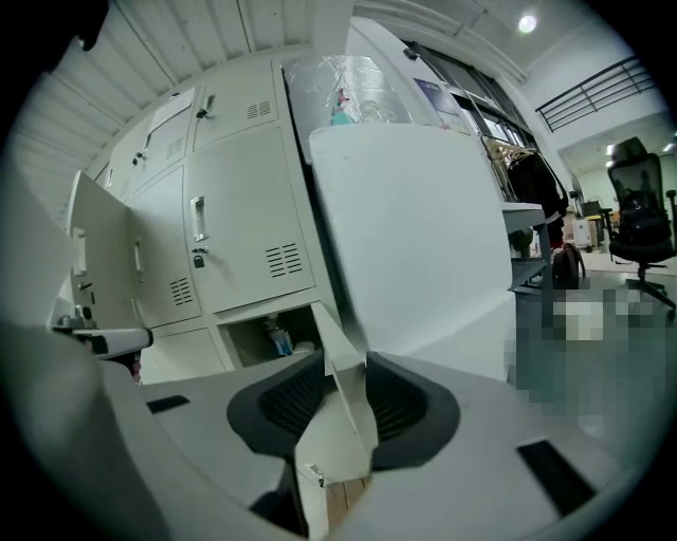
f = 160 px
Q1. Please identify which of the spot at column 315, row 332 and the spot at column 317, row 166 is nearest the camera.
A1. the spot at column 317, row 166

Q2. If you measured straight from the spot at column 317, row 166 to the spot at column 315, row 332 with a ruler, what would you get?
A2. around 54.1 centimetres

Q3. Find the real distance, not the image one, between the spot at column 294, row 176 and the spot at column 336, row 234.
A3. around 18.0 centimetres

